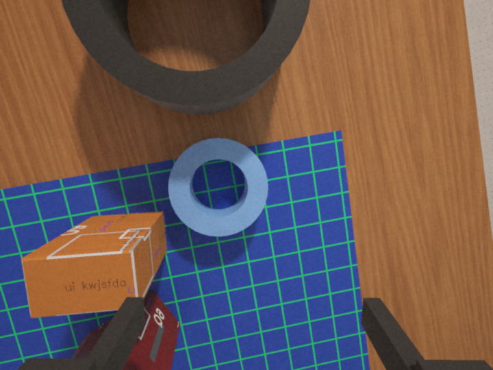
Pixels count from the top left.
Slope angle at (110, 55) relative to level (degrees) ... 0
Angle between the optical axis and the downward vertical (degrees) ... 10
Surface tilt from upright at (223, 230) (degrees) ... 90
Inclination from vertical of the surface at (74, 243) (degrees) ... 0
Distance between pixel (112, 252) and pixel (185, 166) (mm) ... 62
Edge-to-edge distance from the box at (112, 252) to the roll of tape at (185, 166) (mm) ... 10
